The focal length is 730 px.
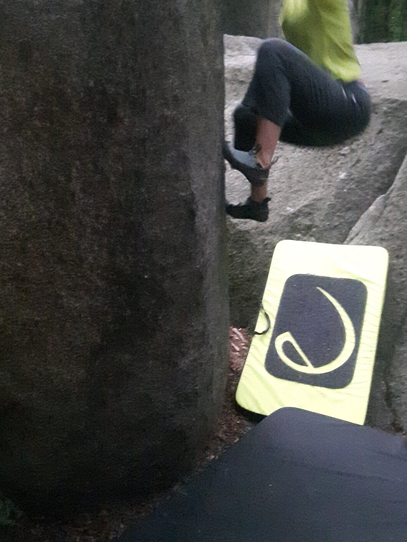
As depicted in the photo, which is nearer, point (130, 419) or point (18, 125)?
point (18, 125)

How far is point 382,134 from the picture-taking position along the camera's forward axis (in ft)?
13.6

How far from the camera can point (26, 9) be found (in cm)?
193

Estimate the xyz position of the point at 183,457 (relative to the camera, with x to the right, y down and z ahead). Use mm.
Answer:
(-74, 690, 2740)

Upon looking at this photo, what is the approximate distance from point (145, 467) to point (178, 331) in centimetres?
51

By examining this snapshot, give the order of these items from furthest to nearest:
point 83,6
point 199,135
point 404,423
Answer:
point 404,423, point 199,135, point 83,6

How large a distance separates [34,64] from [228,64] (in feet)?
9.84

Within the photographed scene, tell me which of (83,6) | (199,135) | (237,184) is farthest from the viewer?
(237,184)

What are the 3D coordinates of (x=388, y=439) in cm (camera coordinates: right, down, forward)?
(71, 65, 286)

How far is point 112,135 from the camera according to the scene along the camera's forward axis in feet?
7.09

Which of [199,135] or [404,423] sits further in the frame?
[404,423]

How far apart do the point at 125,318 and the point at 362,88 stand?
125cm

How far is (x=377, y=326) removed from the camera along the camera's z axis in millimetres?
3524

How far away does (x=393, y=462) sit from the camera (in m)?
2.67

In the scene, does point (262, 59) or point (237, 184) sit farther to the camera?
point (237, 184)

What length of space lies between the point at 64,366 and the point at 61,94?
0.85 meters

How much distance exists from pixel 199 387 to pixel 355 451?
62 centimetres

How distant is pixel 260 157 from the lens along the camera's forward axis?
2.70 m

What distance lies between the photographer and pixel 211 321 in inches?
108

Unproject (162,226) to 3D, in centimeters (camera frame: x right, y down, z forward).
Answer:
(-13, -15, 236)

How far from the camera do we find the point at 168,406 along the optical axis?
8.57ft

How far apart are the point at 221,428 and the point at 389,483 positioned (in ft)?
2.77

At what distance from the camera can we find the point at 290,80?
2.58 m
